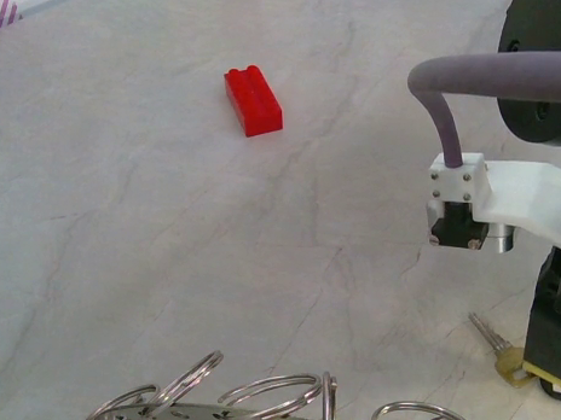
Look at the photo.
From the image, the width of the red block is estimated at 1.4 in.
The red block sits 15.2 in from the camera.
